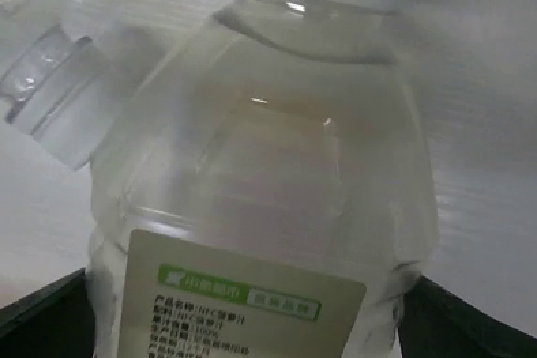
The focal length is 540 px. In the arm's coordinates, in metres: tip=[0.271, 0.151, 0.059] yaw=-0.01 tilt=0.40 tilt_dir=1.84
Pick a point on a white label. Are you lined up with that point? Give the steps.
White label: pixel (233, 339)
Where the gripper would land: (247, 281)
Gap right in the picture: about 0.003 m
Gap up in the picture: about 0.006 m, ignoring height (the point only appears below the landing spot because of the viewpoint)
Picture right, in the arm's axes = (cos(yaw), sin(yaw)) = (cos(-0.01), sin(-0.01)) = (1.000, -0.010)
Picture up, in the arm's axes = (-sin(yaw), cos(yaw)) = (0.010, 1.000)
Move = gap right * picture right + gap up * picture up = 0.003 * (1.000, -0.010) + 0.006 * (0.010, 1.000) = (0.003, 0.006) m
Goal = tip + move = (0.271, 0.151) + (0.003, 0.006) = (0.274, 0.157) m
Length of the move = sqrt(0.003^2 + 0.006^2) = 0.007 m
Lined up (within 0.02 m)? 0.007 < 0.02, so yes
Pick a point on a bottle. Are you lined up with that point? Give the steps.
Bottle: pixel (266, 155)
Where the gripper would land: (247, 281)
Gap right in the picture: about 0.008 m
Gap up in the picture: about 0.044 m
Picture right, in the arm's axes = (cos(yaw), sin(yaw)) = (cos(-0.01), sin(-0.01)) = (1.000, -0.010)
Picture up, in the arm's axes = (-sin(yaw), cos(yaw)) = (0.010, 1.000)
Move = gap right * picture right + gap up * picture up = 0.008 * (1.000, -0.010) + 0.044 * (0.010, 1.000) = (0.008, 0.044) m
Goal = tip + move = (0.271, 0.151) + (0.008, 0.044) = (0.279, 0.195) m
Length of the move = sqrt(0.008^2 + 0.044^2) = 0.045 m
Lined up (within 0.02 m)? 0.045 >= 0.02, so no
